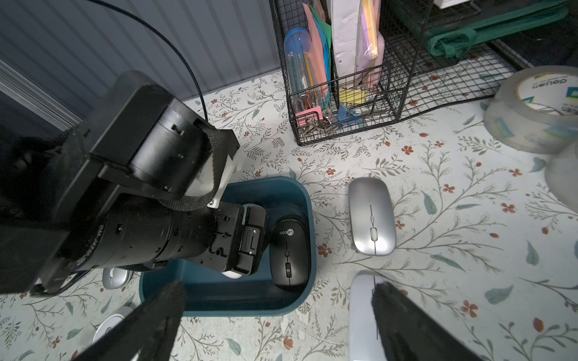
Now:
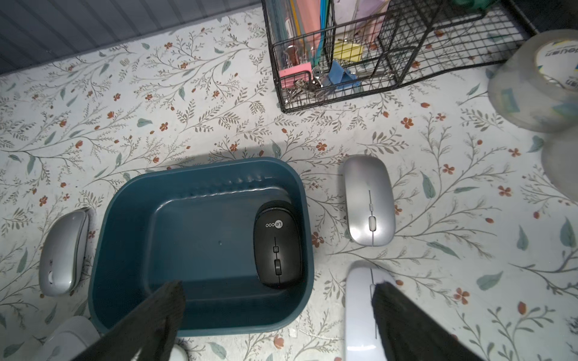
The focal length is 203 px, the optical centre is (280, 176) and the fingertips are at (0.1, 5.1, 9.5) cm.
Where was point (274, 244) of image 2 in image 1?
[285, 249]
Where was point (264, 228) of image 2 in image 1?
[278, 235]
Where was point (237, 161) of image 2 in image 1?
[257, 179]
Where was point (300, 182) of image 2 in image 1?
[309, 199]
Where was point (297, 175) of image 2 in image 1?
[306, 192]
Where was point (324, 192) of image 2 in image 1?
[332, 209]
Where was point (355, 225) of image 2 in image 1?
[359, 236]
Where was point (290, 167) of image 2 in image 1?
[301, 186]
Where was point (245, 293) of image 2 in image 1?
[260, 293]
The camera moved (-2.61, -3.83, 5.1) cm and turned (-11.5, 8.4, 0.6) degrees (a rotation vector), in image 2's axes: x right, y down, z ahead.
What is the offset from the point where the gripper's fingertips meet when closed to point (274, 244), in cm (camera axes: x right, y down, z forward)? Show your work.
Match in image 1: (285, 249)
Lens distortion: small
With the camera's turn undone = (285, 249) rotated by (11.5, -8.4, -0.6) degrees = (256, 206)
Disparity in y = 206 − 244 = -38 px
Pixels from centre = 206 − 176 = 30 px
Depth = (focal length × move down − pixels from centre × move ahead) / disparity = (203 × (-3.83) − 30 × 5.1) / (-38) = (-777.49 − 153) / (-38) = -930.49 / (-38) = 24.5 cm
Right of the camera ≈ -0.7 cm
Down from the camera ≈ 7.7 cm
From the fingertips = (right, down, depth) − fingertips = (-0.7, 7.7, 24.5) − (0.1, 5.1, 9.5) = (-0.8, 2.6, 15.0) cm
Would closing now pinch that exact spot? no
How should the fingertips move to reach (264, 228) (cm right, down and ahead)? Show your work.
Match in image 1: (278, 235)
Lens distortion: small
With the camera's turn undone = (278, 235) rotated by (11.5, -8.4, -0.6) degrees = (249, 193)
Disparity in y = 193 − 228 = -35 px
Pixels from centre = 193 − 176 = 17 px
Depth = (focal length × move down − pixels from centre × move ahead) / disparity = (203 × (-3.83) − 17 × 5.1) / (-35) = (-777.49 − 86.7) / (-35) = -864.19 / (-35) = 24.7 cm
Right of the camera ≈ -1.9 cm
Down from the camera ≈ 5.9 cm
From the fingertips = (right, down, depth) − fingertips = (-1.9, 5.9, 24.7) − (0.1, 5.1, 9.5) = (-2.0, 0.8, 15.2) cm
Would closing now pinch that exact spot? no
